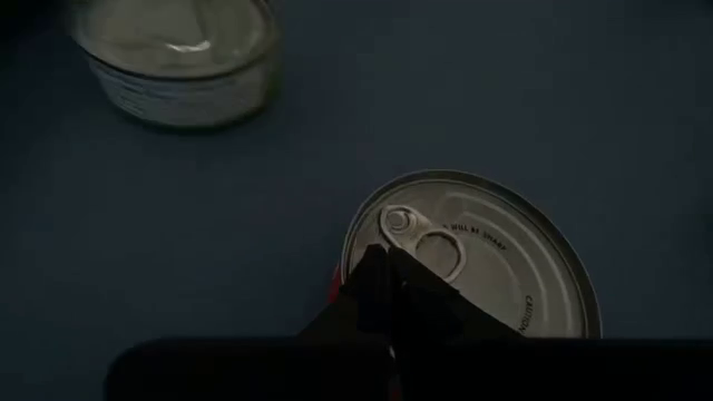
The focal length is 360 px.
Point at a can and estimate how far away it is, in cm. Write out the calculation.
Pixel: (441, 213)
Edges: (357, 213), (589, 281)
Span in the image = √((589 − 357)² + (281 − 213)²) = 242 px
Real span ≈ 8.2 cm
Distance = focal length × real span ÷ span in the image = 360 × 8.2 ÷ 242 = 12.2 cm
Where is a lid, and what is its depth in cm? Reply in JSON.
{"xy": [159, 38], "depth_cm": 14.7}
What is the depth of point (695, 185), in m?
0.221
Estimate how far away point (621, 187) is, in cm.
20.6
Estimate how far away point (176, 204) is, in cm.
14.4
